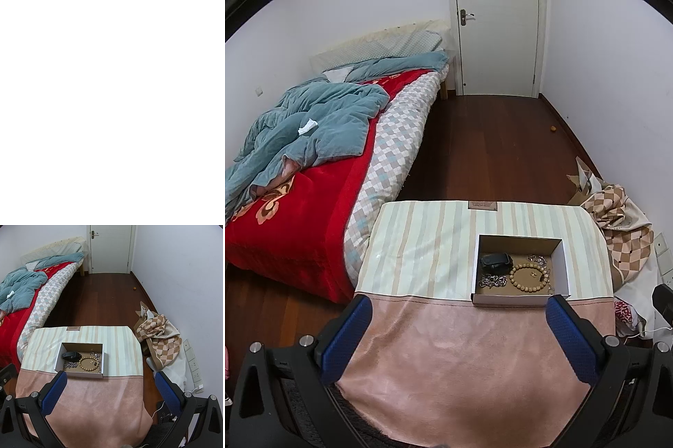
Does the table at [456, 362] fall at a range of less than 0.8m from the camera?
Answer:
Yes.
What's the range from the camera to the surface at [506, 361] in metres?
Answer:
0.317m.
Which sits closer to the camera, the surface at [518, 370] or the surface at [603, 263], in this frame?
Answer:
The surface at [518, 370].
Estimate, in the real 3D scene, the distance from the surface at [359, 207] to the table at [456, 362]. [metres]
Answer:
0.431m.
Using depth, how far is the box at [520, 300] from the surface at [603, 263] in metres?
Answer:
0.262m.
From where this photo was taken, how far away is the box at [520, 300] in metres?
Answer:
0.340m.
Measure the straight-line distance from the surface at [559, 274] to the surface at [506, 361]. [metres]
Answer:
0.196m.
